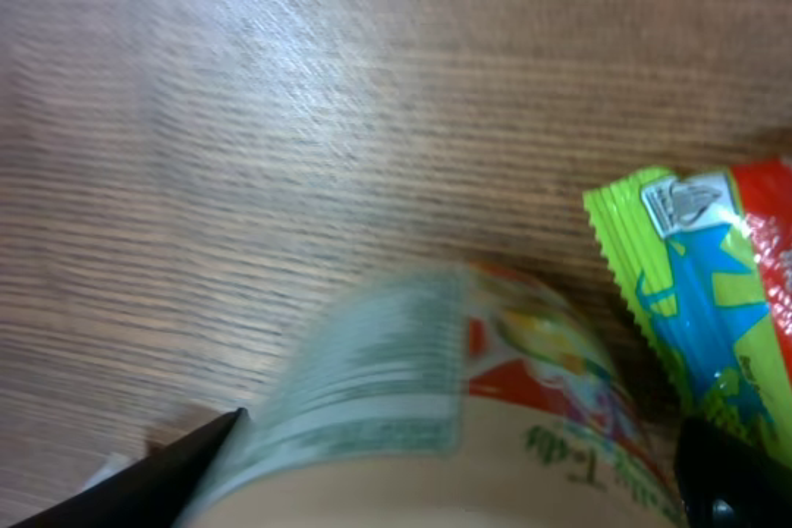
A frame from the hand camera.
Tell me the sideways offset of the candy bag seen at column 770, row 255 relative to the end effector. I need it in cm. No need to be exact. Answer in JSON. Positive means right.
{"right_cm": 4}
